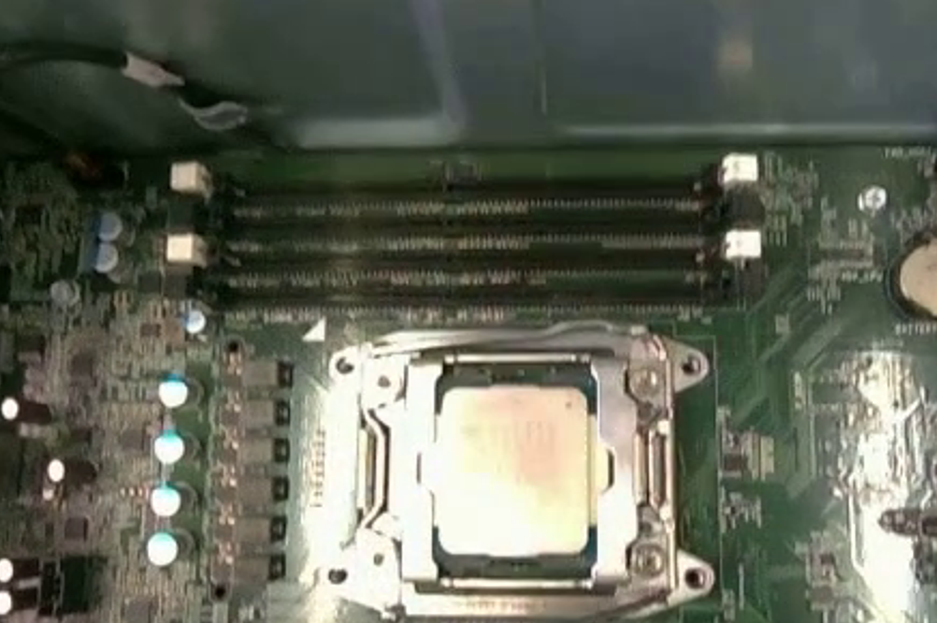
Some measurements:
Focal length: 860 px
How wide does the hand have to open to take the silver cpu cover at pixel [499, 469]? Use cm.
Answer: 9.3 cm
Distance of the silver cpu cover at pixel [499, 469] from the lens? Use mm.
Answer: 221 mm
